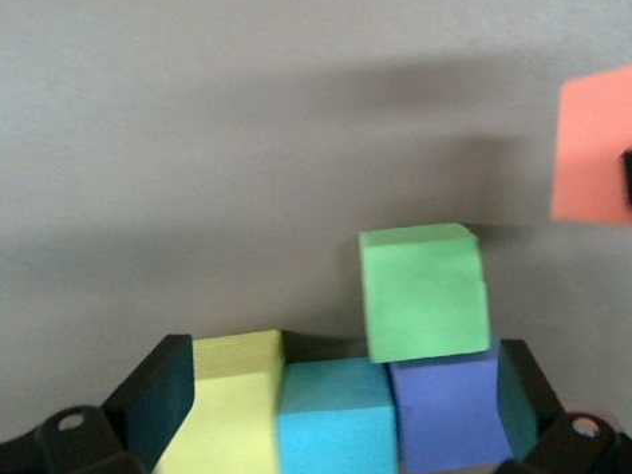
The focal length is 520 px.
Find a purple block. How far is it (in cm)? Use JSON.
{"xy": [450, 430], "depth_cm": 26.9}
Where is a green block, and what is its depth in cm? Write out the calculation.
Pixel: (423, 284)
Edge pixels: (364, 298), (483, 286)
Size in pixels = sqrt((483 - 364)^2 + (298 - 286)^2) = 120 px
Real size: about 6.0 cm
Depth = focal length * real size / size in pixels = 520 * 6.0 / 120 = 26.0 cm
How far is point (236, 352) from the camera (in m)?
0.286
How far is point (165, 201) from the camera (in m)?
0.304
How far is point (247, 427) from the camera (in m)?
0.257
